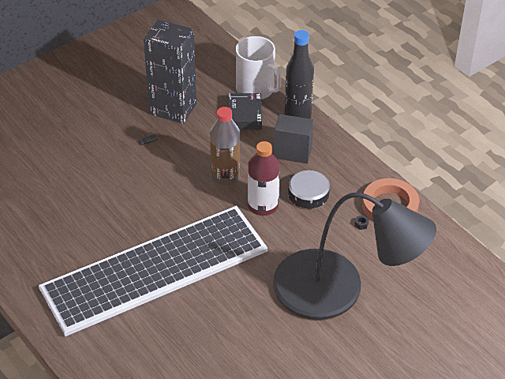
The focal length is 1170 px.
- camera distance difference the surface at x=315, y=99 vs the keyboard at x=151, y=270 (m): 1.70
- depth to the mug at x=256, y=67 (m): 2.57
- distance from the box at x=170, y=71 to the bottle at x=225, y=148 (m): 0.23
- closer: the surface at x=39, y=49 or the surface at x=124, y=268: surface at x=124, y=268
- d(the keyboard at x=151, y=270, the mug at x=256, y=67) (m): 0.56
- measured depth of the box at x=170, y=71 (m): 2.49
